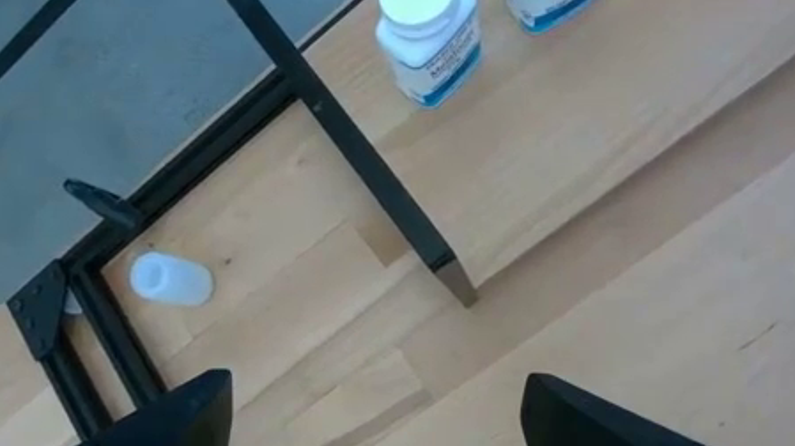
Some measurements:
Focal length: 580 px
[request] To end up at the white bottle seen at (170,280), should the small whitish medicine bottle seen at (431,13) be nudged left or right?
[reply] Left
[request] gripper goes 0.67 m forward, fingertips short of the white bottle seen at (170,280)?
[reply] Nope
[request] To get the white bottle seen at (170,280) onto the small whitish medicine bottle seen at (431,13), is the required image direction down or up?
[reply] Up
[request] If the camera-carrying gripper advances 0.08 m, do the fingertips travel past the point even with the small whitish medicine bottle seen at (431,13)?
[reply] Nope
